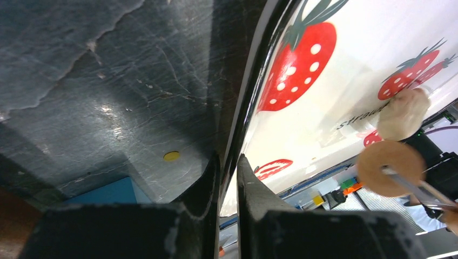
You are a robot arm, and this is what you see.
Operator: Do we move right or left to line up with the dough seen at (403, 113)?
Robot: right
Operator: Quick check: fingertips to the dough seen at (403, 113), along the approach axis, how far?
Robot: about 58 millimeters
